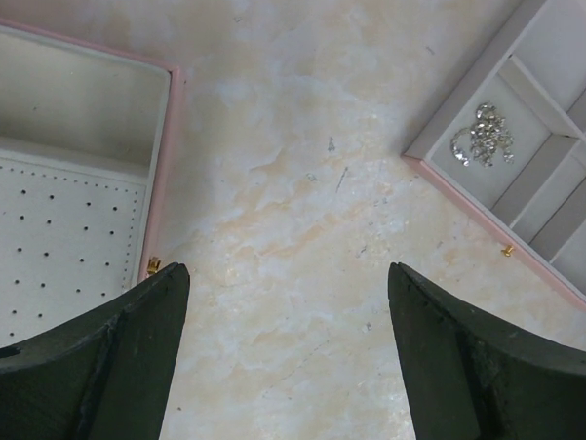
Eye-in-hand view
From the lens, the spot at (312, 171) is about 289 millimetres away.
The distance from the camera to the spot at (494, 308) minus the distance to the spot at (342, 191) comes out to 52 millimetres.
Measured from the camera, the closer of the spot at (253, 288) and the spot at (28, 170) is the spot at (28, 170).
The spot at (228, 409) is at a depth of 328 millimetres.
